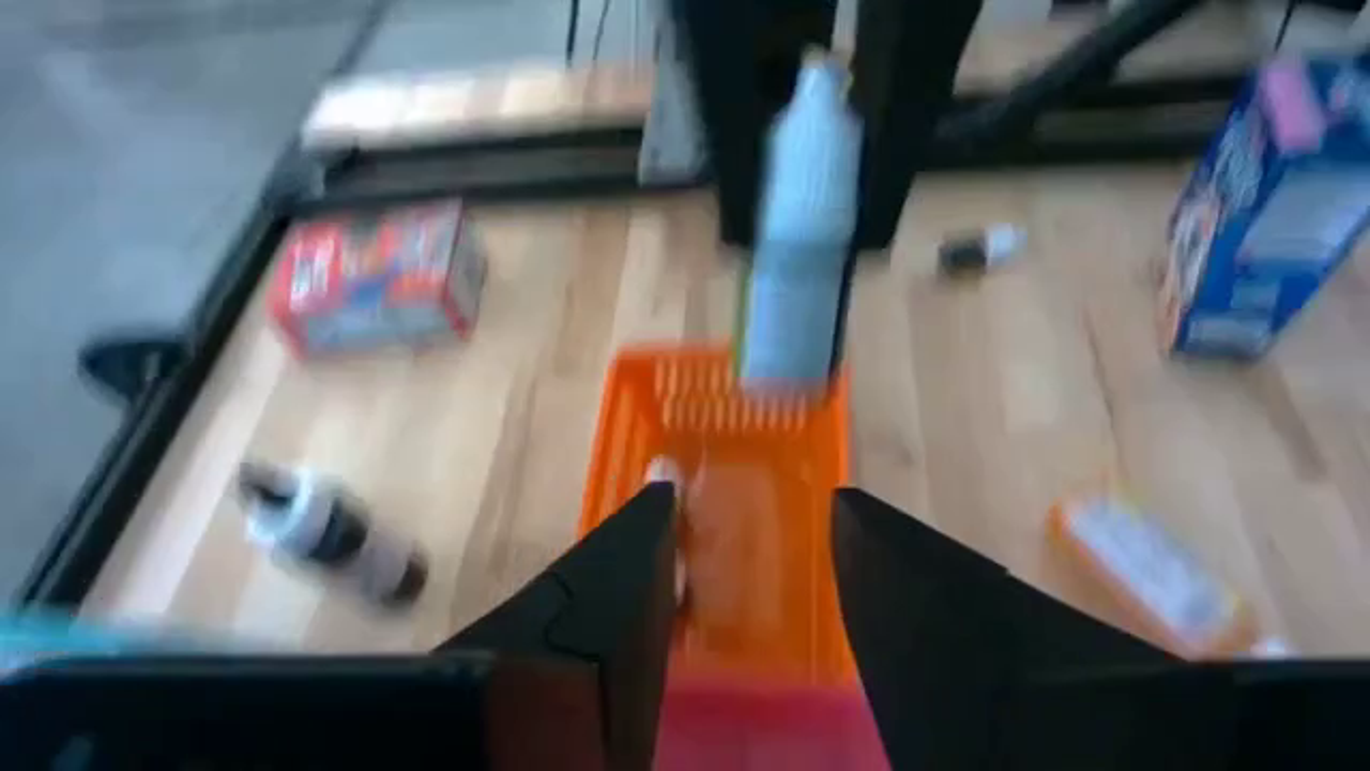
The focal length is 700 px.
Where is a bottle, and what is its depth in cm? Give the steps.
Position in the image: (311, 523)
Edges: (313, 564), (348, 493)
Size in pixels = √((348 − 313)² + (564 − 493)²) = 79 px
Real size ≈ 3.2 cm
Depth = focal length × real size / size in pixels = 700 × 3.2 / 79 = 28.4 cm
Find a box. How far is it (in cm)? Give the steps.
Position in the image: (377, 285)
Edges: (270, 289), (485, 266)
Size in pixels = √((485 − 270)² + (289 − 266)²) = 216 px
Real size ≈ 13.3 cm
Depth = focal length × real size / size in pixels = 700 × 13.3 / 216 = 43.1 cm
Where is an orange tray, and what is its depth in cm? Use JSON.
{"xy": [758, 448], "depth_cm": 36.4}
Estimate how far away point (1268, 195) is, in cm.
28.0
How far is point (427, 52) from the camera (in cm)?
239.5
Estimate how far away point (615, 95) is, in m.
0.551
